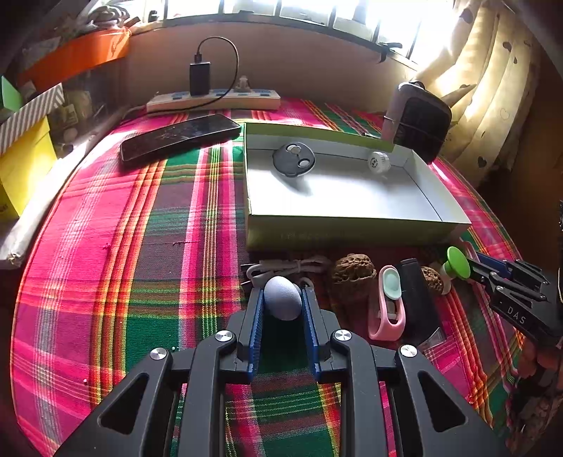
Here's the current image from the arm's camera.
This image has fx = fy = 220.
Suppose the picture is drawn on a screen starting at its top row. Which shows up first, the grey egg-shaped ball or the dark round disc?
the dark round disc
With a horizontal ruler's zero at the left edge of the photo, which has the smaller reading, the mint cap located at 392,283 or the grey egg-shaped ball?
the grey egg-shaped ball
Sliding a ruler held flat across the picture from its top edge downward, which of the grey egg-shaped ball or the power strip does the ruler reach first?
the power strip
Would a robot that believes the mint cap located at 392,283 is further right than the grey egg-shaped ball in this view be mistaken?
no
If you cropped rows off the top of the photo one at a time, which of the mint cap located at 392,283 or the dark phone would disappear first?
the dark phone
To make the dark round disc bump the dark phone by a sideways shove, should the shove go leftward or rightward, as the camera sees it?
leftward
